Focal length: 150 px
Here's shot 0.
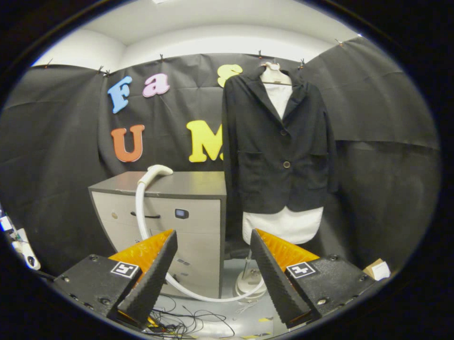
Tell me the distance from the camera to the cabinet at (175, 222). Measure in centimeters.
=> approx. 44.6 centimetres
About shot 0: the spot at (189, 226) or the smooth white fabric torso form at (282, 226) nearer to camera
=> the spot at (189, 226)
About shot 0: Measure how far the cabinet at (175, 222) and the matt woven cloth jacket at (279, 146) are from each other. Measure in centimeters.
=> approx. 46.1 centimetres
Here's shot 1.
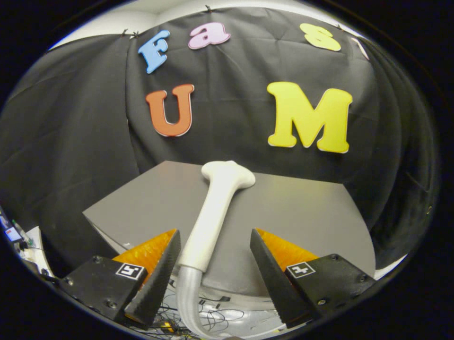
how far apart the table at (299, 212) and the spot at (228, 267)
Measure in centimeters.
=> approx. 16.3 centimetres
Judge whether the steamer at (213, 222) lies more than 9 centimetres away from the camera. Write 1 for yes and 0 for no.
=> 1
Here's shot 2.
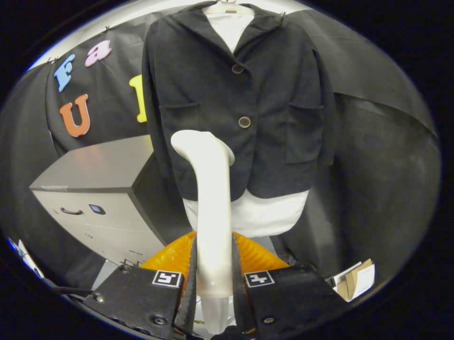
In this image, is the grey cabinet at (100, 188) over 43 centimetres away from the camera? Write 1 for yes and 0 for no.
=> 0
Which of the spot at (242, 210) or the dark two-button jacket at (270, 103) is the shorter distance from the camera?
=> the dark two-button jacket at (270, 103)
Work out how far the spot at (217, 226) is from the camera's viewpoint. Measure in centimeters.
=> approx. 12.1 centimetres
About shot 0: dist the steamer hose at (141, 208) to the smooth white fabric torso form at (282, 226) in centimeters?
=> approx. 50.9 centimetres
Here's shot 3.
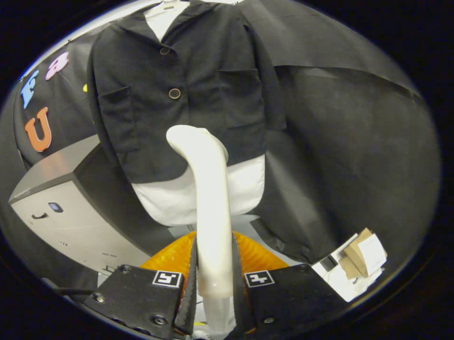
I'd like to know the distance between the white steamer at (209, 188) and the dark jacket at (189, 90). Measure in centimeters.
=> approx. 23.3 centimetres
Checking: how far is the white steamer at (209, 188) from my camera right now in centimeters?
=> approx. 13.4 centimetres
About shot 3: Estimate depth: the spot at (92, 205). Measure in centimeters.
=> approx. 21.9 centimetres
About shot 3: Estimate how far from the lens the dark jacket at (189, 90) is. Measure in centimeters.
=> approx. 24.9 centimetres
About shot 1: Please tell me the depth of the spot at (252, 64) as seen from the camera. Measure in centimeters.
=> approx. 48.1 centimetres
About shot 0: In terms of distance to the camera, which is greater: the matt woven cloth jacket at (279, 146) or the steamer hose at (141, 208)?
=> the matt woven cloth jacket
